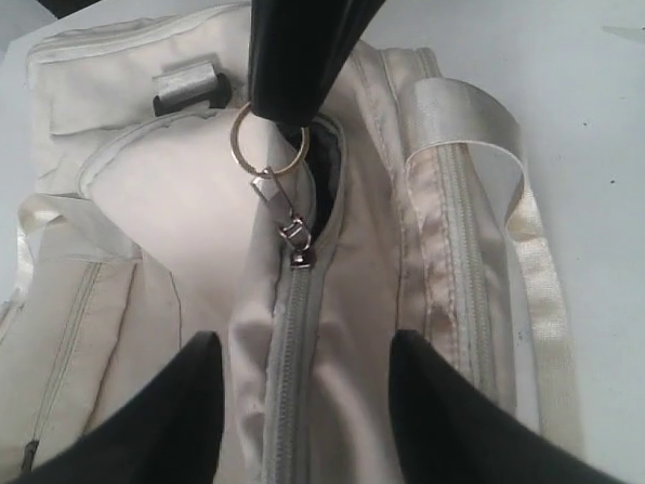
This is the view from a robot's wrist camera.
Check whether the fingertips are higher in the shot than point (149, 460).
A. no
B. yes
B
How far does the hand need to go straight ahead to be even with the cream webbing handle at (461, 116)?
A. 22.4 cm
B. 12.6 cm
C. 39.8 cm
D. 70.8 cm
B
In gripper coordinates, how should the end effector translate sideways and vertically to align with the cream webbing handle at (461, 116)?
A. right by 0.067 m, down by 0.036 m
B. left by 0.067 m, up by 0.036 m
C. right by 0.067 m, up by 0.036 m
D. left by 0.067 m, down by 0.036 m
C
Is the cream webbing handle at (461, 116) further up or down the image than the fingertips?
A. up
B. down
A
